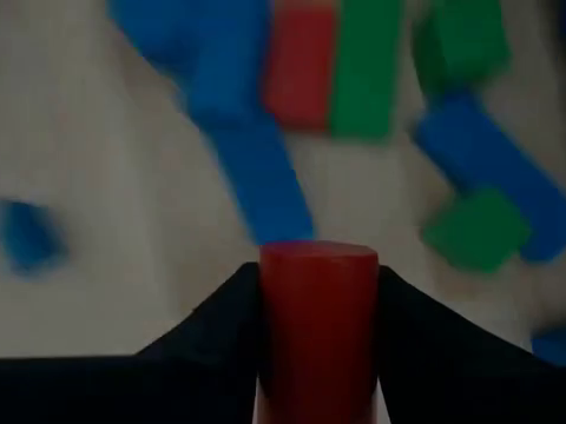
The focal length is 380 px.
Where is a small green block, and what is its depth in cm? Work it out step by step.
Pixel: (478, 233)
Endpoints: (452, 205), (506, 259)
Size in the image = √((506 − 452)² + (259 − 205)²) = 76 px
True size ≈ 3.3 cm
Distance from the camera = focal length × true size / size in the image = 380 × 3.3 / 76 = 16.5 cm
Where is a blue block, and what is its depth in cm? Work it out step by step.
Pixel: (461, 140)
Endpoints: (433, 108), (565, 248)
Size in the image = √((565 − 433)² + (248 − 108)²) = 192 px
True size ≈ 9.1 cm
Distance from the camera = focal length × true size / size in the image = 380 × 9.1 / 192 = 18.0 cm
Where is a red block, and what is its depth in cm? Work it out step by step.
Pixel: (302, 42)
Endpoints: (268, 63), (332, 69)
Size in the image = √((332 − 268)² + (69 − 63)²) = 64 px
True size ≈ 3.0 cm
Distance from the camera = focal length × true size / size in the image = 380 × 3.0 / 64 = 17.8 cm
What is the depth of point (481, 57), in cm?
17.0
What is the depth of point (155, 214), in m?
0.194
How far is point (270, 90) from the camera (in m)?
0.182
